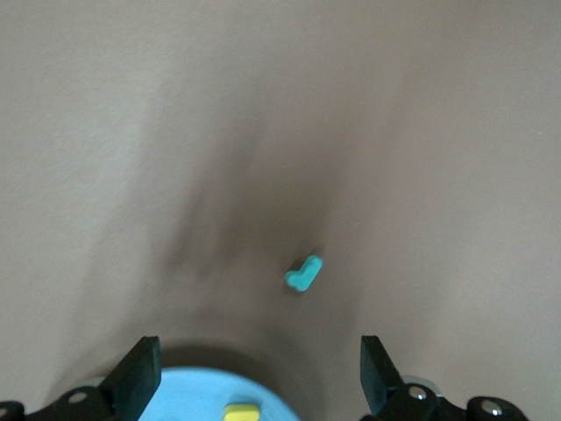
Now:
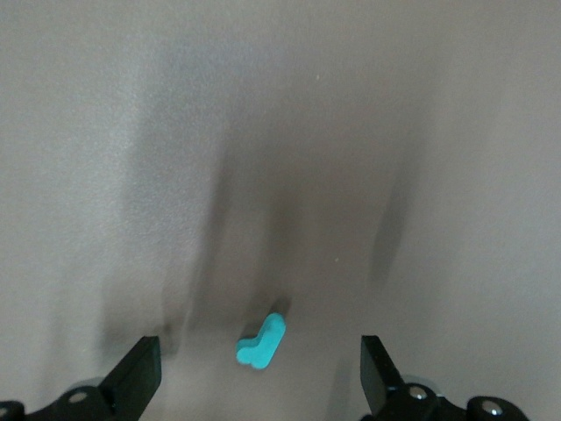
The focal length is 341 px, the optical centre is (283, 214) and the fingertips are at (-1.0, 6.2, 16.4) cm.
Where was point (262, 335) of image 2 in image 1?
[305, 268]
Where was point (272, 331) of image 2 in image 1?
[312, 266]
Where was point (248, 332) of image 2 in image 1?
[294, 266]
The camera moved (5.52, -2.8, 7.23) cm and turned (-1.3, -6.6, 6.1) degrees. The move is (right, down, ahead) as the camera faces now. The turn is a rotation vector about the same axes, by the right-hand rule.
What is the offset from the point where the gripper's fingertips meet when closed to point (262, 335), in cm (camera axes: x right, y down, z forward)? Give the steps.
In image 1: (305, 268)
Lens distortion: small
Corrected for the turn = (305, 268) rotated by (1.3, 6.6, -6.1) degrees = (350, 256)
Disparity in x = 350 - 262 = 88 px
Pixels from centre = 350 - 283 = 67 px
Depth = (focal length * move right - pixels from centre * move ahead) / disparity = (341 * 5.52 - 67 * 7.23) / 88 = (1882.32 - 484.41) / 88 = 1397.91 / 88 = 15.9 cm
Right of the camera = (x - centre x) * depth / focal length = (262 - 283) * 15.9 / 341 = -1.0 cm
Down from the camera = (y - centre y) * depth / focal length = (335 - 214) * 15.9 / 341 = 5.6 cm
Offset = (right, down, depth) - fingertips = (-1.0, 5.6, 15.9) - (-1.0, 6.2, 16.4) = (0.0, -0.6, -0.5) cm
Would closing now pinch that exact spot? yes
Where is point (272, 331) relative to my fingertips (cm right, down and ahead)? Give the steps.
In image 1: (312, 266)
Lens distortion: small
Corrected for the turn = (312, 266) rotated by (1.3, 6.6, -6.1) degrees = (357, 253)
Disparity in x = 357 - 272 = 85 px
Pixels from centre = 357 - 283 = 74 px
Depth = (focal length * move right - pixels from centre * move ahead) / disparity = (341 * 5.52 - 74 * 7.23) / 85 = (1882.32 - 535.02) / 85 = 1347.3 / 85 = 15.9 cm
Right of the camera = (x - centre x) * depth / focal length = (272 - 283) * 15.9 / 341 = -0.5 cm
Down from the camera = (y - centre y) * depth / focal length = (331 - 214) * 15.9 / 341 = 5.5 cm
Offset = (right, down, depth) - fingertips = (-0.5, 5.5, 15.9) - (-1.0, 6.2, 16.4) = (0.5, -0.7, -0.5) cm
Would closing now pinch that exact spot? yes
